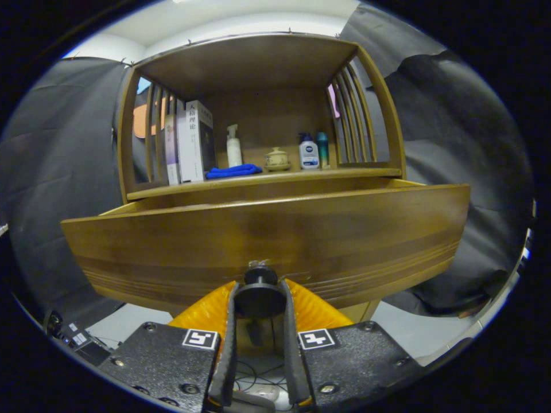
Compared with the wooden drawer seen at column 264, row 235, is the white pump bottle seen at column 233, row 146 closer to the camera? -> no
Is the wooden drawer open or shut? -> Open
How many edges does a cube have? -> Twelve edges
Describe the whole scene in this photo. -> A robot gripper with black and orange fingers is at the front of a wooden cabinet with a drawer. The shelf above holds books, a few bottles, a blue cloth and a small lidded pot. Dark fabric hangs on both sides of the cabinet.
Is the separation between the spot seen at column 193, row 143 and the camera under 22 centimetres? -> no
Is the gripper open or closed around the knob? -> The gripper is closed around the dark knob.
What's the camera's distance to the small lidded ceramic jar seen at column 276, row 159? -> I'd estimate 53.0 centimetres.
